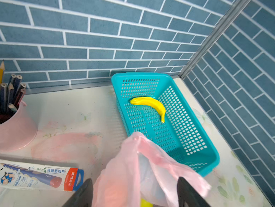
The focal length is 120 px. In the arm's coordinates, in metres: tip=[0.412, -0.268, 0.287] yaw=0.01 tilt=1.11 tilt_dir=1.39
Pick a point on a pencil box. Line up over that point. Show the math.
Pencil box: at (28, 175)
Where the gripper would land: (94, 198)
Gap right in the picture ≈ -0.155 m
Gap up in the picture ≈ 0.041 m
Picture right, in the arm's axes = (cos(yaw), sin(yaw)) = (cos(0.01), sin(0.01)) = (1.000, 0.010)
Picture up, in the arm's axes = (-sin(yaw), cos(yaw)) = (-0.010, 1.000)
Move = gap right × picture right + gap up × picture up = -0.155 × (1.000, 0.010) + 0.041 × (-0.010, 1.000) = (-0.155, 0.039) m
Target = tip + move = (0.412, -0.268) + (-0.155, 0.039) = (0.257, -0.229) m
Length of the move = √((-0.155)² + 0.039²) = 0.160 m
Lined up before the move (within 0.02 m)? 0.160 ≥ 0.02, so no
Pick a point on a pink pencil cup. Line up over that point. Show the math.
Pink pencil cup: at (6, 134)
Where the gripper would land: (94, 198)
Gap right in the picture ≈ -0.195 m
Gap up in the picture ≈ 0.096 m
Picture right, in the arm's axes = (cos(yaw), sin(yaw)) = (cos(0.01), sin(0.01)) = (1.000, 0.010)
Picture up, in the arm's axes = (-sin(yaw), cos(yaw)) = (-0.010, 1.000)
Move = gap right × picture right + gap up × picture up = -0.195 × (1.000, 0.010) + 0.096 × (-0.010, 1.000) = (-0.196, 0.094) m
Target = tip + move = (0.412, -0.268) + (-0.196, 0.094) = (0.216, -0.174) m
Length of the move = √((-0.196)² + 0.094²) = 0.217 m
Lined up before the move (within 0.02 m)? 0.217 ≥ 0.02, so no
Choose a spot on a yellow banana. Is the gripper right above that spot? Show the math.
Yellow banana: at (150, 103)
Where the gripper would land: (94, 198)
Gap right in the picture ≈ 0.167 m
Gap up in the picture ≈ 0.306 m
Picture right, in the arm's axes = (cos(yaw), sin(yaw)) = (cos(0.01), sin(0.01)) = (1.000, 0.010)
Picture up, in the arm's axes = (-sin(yaw), cos(yaw)) = (-0.010, 1.000)
Move = gap right × picture right + gap up × picture up = 0.167 × (1.000, 0.010) + 0.306 × (-0.010, 1.000) = (0.164, 0.308) m
Target = tip + move = (0.412, -0.268) + (0.164, 0.308) = (0.576, 0.040) m
Length of the move = √(0.164² + 0.308²) = 0.349 m
Lined up (within 0.02 m)? 0.349 ≥ 0.02, so no
